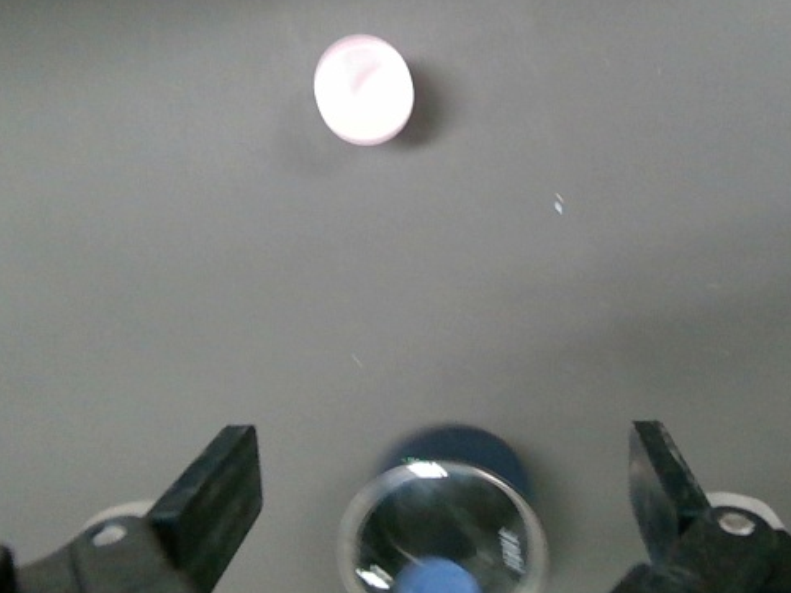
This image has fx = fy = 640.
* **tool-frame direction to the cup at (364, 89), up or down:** up
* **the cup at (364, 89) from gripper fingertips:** 40cm
